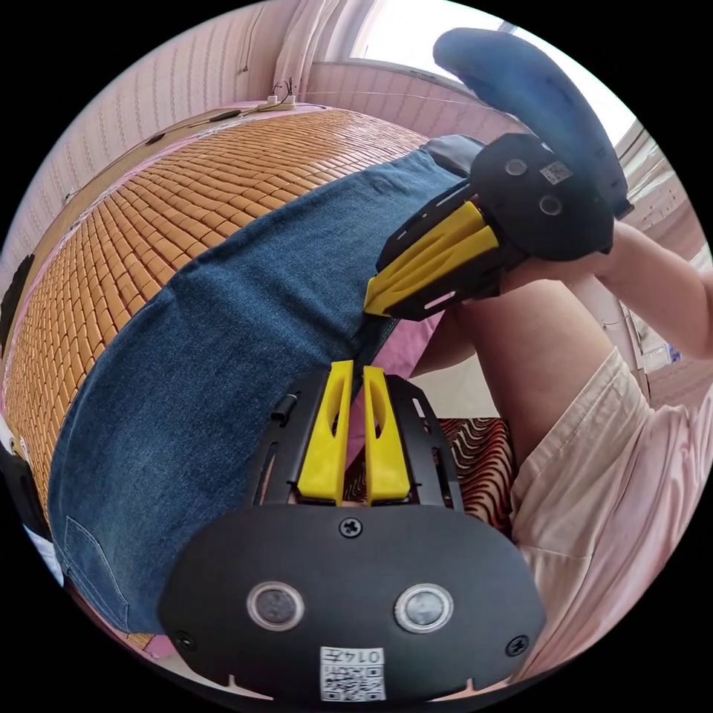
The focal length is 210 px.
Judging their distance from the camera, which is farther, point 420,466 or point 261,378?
point 261,378

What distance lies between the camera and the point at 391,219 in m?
0.28

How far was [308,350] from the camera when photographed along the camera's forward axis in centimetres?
19.2

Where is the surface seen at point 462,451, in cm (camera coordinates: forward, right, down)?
(28.2, 15.9, 13.2)

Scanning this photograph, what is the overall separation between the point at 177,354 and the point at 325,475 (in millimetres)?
196

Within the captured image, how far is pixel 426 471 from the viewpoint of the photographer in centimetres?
6.6

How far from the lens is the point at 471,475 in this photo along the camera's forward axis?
240 mm

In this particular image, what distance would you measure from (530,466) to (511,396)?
0.10 m

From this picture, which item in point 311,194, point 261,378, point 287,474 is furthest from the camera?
point 311,194

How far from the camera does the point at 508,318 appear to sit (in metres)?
0.28

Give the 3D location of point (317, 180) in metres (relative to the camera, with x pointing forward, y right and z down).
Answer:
(0.311, -0.080, -0.360)

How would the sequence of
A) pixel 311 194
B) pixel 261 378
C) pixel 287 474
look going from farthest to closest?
pixel 311 194, pixel 261 378, pixel 287 474

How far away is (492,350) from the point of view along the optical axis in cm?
30.4

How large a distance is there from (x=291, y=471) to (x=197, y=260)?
256 mm

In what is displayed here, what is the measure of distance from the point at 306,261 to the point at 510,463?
1.227 feet

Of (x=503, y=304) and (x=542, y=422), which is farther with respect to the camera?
(x=503, y=304)

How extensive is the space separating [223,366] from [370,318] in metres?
0.15

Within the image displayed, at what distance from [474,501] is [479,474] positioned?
1.46 inches

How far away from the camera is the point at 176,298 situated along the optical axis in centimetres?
17.0

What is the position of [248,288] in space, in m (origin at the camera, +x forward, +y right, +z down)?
(0.196, -0.116, -0.080)

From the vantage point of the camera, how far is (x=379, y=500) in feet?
0.20

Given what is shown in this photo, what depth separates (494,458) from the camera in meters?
0.23

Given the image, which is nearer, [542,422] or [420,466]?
[420,466]
